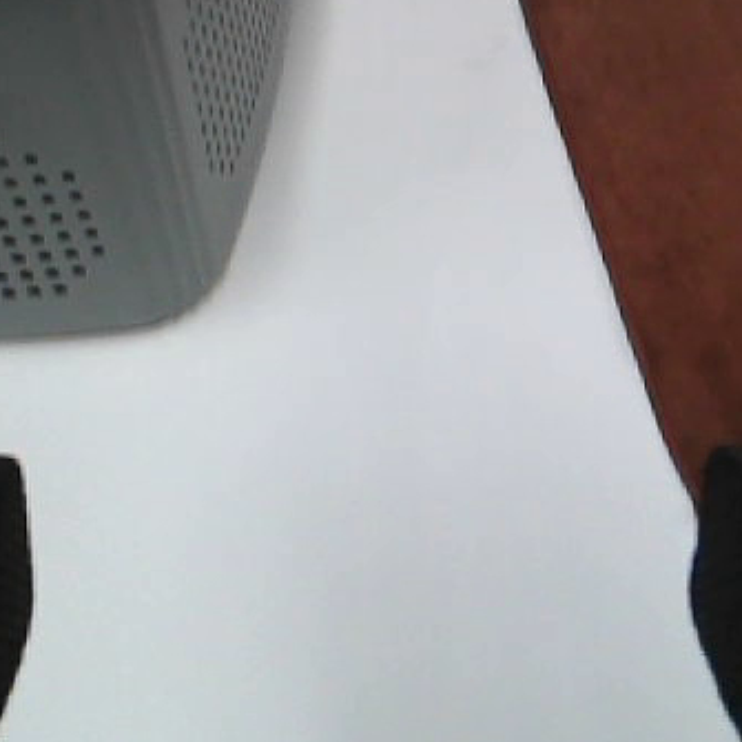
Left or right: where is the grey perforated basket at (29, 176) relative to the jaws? left
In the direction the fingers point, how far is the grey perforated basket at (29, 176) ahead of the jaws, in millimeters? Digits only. 273
